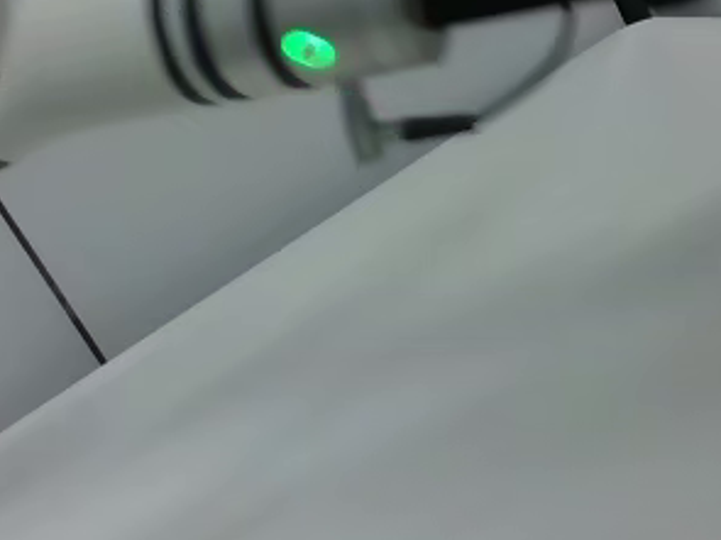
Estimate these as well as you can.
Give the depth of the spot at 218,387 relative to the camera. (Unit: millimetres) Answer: 747 millimetres
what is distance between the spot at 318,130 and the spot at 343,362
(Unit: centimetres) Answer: 24.9 centimetres
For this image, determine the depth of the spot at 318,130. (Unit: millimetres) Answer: 906 millimetres
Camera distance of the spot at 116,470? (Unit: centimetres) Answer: 71.5 centimetres
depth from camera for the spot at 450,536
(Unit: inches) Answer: 20.2 inches
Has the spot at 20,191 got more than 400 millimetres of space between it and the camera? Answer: yes
